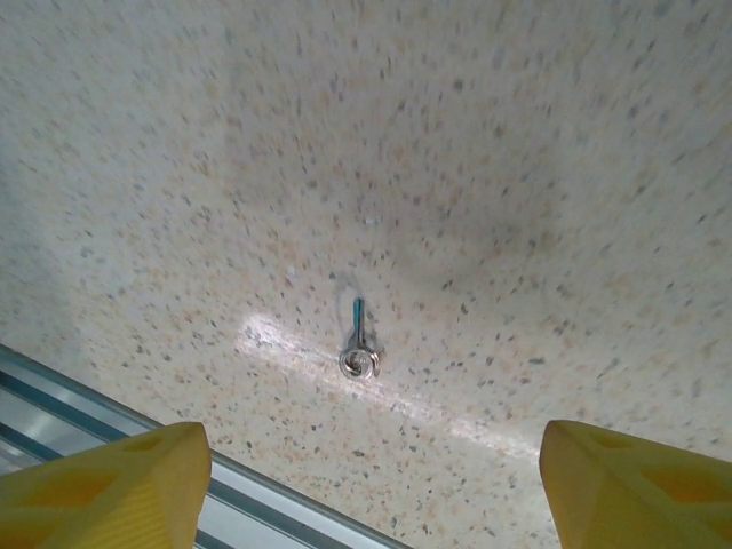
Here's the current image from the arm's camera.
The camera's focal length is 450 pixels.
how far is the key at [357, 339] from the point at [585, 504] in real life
Approximately 0.122 meters.
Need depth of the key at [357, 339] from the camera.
Approximately 0.190 meters.
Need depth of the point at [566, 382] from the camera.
Approximately 0.170 meters.
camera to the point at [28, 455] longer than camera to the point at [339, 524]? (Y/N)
Y.
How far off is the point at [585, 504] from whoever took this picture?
Approximately 0.076 meters.
